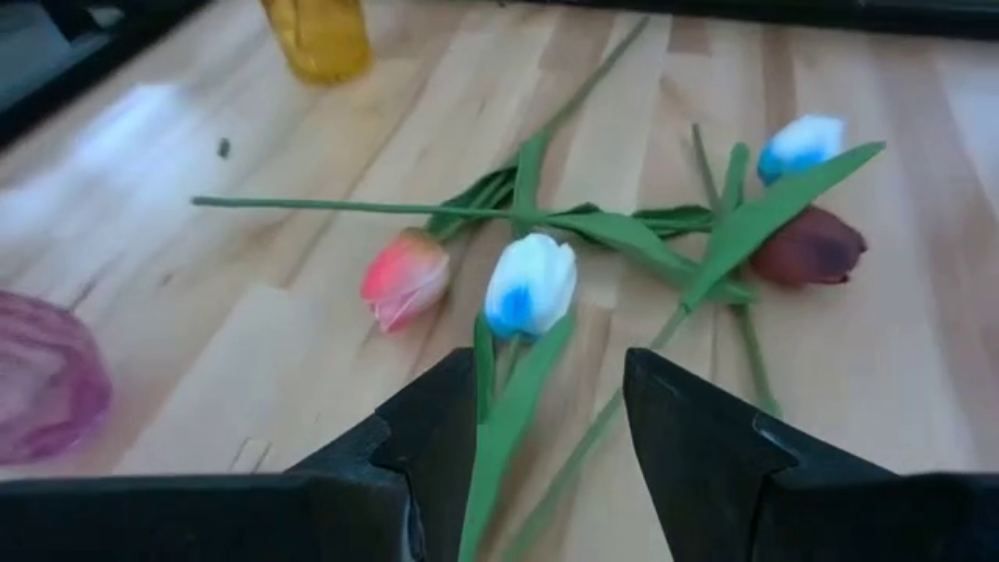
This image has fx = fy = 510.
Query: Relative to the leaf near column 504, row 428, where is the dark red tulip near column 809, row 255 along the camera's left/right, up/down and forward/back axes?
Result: 128 millimeters to the right, 64 millimeters up, 30 millimeters forward.
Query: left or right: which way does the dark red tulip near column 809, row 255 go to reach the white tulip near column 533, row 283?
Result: Left.
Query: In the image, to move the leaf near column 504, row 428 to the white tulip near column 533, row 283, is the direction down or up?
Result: Up.
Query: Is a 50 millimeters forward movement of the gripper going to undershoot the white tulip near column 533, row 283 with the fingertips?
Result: Yes.
